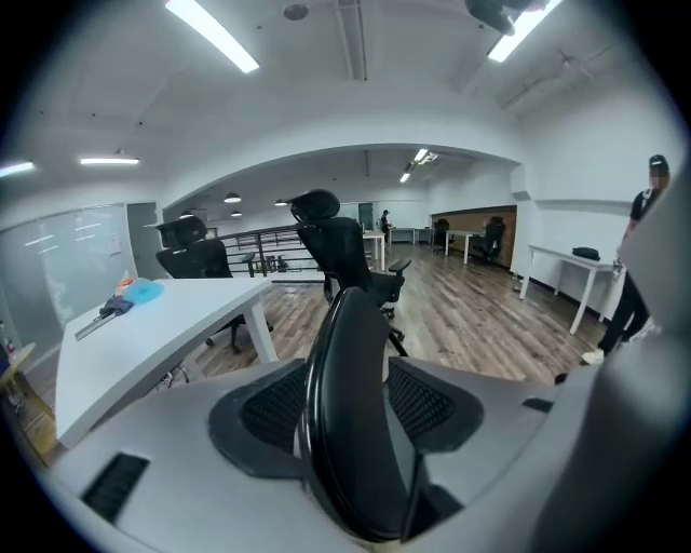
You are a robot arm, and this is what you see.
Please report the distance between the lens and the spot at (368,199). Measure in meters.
5.05 m
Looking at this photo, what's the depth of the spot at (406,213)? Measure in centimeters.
509 cm
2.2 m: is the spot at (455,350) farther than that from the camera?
no
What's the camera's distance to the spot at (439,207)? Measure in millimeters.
4896 mm
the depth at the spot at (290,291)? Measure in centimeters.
250 cm
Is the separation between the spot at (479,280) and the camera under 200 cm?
no
